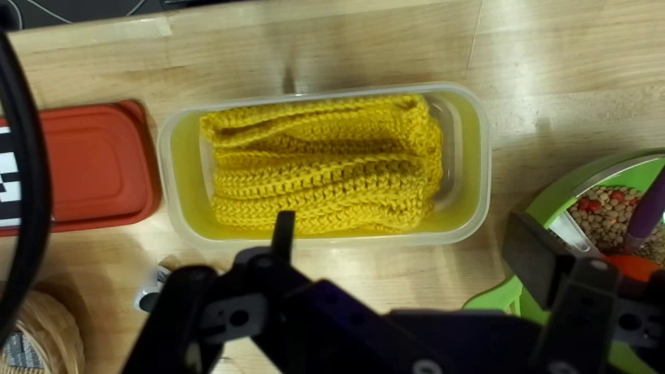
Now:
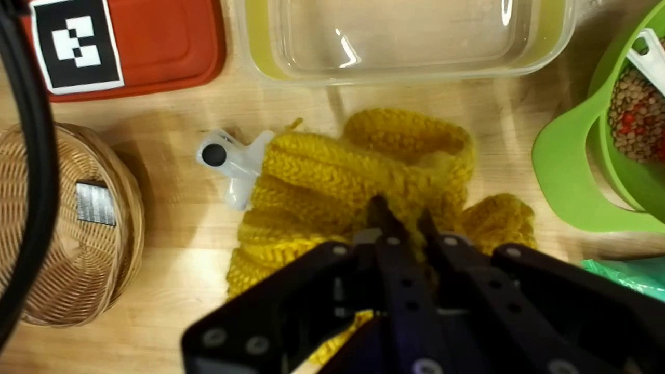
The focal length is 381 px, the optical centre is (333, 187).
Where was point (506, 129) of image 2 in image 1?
[440, 265]
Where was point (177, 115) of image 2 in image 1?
[114, 248]
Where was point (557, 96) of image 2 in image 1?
[483, 238]
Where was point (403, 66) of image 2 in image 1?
hidden
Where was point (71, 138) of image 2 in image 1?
out of view
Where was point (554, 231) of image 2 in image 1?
hidden
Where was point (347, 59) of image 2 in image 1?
hidden
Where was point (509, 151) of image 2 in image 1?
[443, 285]
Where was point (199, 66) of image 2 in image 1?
[134, 204]
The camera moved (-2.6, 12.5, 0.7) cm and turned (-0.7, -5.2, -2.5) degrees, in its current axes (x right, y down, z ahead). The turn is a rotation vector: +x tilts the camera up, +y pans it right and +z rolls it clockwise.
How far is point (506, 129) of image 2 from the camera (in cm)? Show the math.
Match in image 1: (440, 265)
Lens distortion: small
Corrected for the turn = (440, 265) rotated by (0.7, 5.2, 2.5) degrees = (474, 268)
Parallax in y = 268 - 129 = 139 px
Pixels from centre = 268 - 187 = 81 px
Depth = (focal length * move down - pixels from centre * move ahead) / parallax = (381 * 12.5 - 81 * 0.7) / 139 = (4762.5 - 56.7) / 139 = 4705.8 / 139 = 33.9 cm
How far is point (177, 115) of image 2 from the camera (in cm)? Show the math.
Match in image 1: (114, 248)
Lens distortion: small
Corrected for the turn = (114, 248) rotated by (0.7, 5.2, 2.5) degrees = (156, 232)
Parallax in y = 232 - 115 = 117 px
Pixels from centre = 232 - 187 = 45 px
Depth = (focal length * move down - pixels from centre * move ahead) / parallax = (381 * 12.5 - 45 * 0.7) / 117 = (4762.5 - 31.5) / 117 = 4731 / 117 = 40.4 cm
